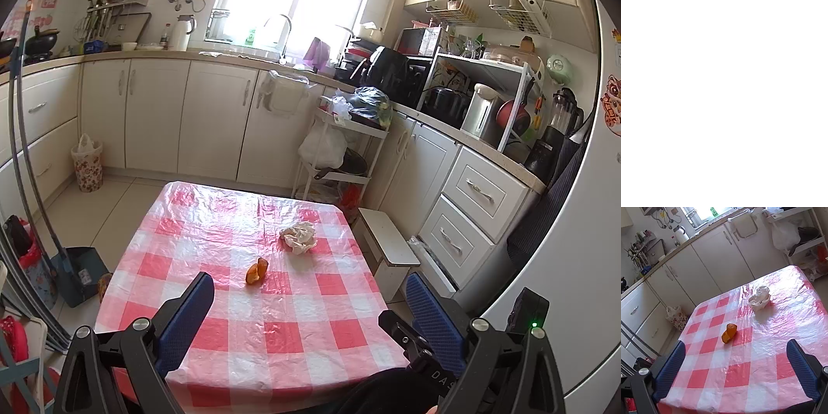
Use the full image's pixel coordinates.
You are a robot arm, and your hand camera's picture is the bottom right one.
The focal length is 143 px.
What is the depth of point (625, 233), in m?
1.492
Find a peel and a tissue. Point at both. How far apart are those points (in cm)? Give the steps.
Peel: pixel (728, 333), depth ≈ 36.6 cm
Tissue: pixel (760, 300), depth ≈ 39.8 cm
Gap in the image plane ≈ 12.2 cm
Depth gap = 39.8 − 36.6 = 3.2 cm
Straight-line distance = √(gap in the image plane² + depth gap²) = √(12.2² + 3.2²) = 12.6 cm
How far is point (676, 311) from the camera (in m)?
1.446
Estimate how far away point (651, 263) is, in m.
1.670
